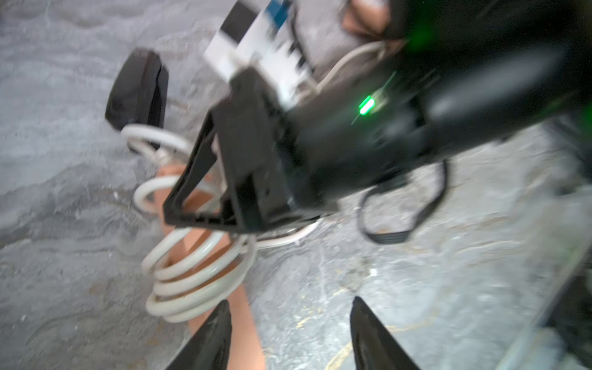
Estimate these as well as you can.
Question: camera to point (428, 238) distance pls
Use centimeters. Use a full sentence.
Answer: The z-distance from the camera to point (428, 238) is 24.0 centimeters.

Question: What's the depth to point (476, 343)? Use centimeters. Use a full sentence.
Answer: Point (476, 343) has a depth from the camera of 21.5 centimeters.

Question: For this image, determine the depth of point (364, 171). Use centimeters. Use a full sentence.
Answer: Point (364, 171) appears at a camera distance of 8.8 centimeters.

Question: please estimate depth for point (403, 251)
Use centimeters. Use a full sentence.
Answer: Point (403, 251) has a depth from the camera of 23.1 centimeters.

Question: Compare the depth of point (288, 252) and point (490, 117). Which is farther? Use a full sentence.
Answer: Of the pair point (288, 252) and point (490, 117), the one farther out is point (288, 252).

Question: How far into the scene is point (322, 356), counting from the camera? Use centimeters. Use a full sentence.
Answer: Point (322, 356) is at a depth of 19.1 centimeters.

